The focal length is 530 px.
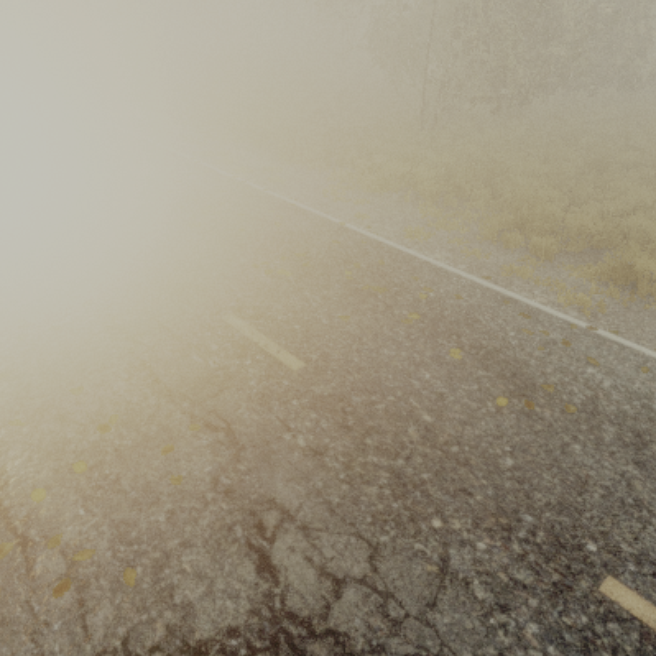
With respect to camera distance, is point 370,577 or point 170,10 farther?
point 170,10

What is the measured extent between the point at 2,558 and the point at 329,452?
2.71 metres

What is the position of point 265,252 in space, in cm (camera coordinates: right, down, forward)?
(-101, -123, 861)

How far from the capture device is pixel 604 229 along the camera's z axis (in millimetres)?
9485

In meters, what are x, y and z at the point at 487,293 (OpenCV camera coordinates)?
(2.36, -0.51, 7.76)

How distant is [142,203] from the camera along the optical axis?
34.1ft

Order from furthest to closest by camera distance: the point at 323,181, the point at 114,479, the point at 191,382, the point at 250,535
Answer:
1. the point at 323,181
2. the point at 191,382
3. the point at 114,479
4. the point at 250,535

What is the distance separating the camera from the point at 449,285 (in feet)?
26.0

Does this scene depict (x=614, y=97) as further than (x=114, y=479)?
Yes

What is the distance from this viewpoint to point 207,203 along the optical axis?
10.6 metres

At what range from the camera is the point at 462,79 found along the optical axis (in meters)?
16.6

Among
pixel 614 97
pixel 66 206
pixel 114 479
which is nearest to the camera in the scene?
pixel 114 479

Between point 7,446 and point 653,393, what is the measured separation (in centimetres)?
672

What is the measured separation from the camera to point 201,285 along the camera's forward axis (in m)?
7.59

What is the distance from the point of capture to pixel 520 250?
950 centimetres

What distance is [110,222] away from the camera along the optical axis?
9.48 meters

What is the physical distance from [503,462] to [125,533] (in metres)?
3.32

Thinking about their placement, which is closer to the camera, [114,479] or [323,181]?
[114,479]

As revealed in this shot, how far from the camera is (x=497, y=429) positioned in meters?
5.19

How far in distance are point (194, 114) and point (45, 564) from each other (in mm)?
16080

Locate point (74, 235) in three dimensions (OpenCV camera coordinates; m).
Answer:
(-4.27, -1.55, 8.98)

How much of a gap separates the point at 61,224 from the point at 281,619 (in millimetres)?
8201

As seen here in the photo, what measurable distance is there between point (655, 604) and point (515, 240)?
22.6ft
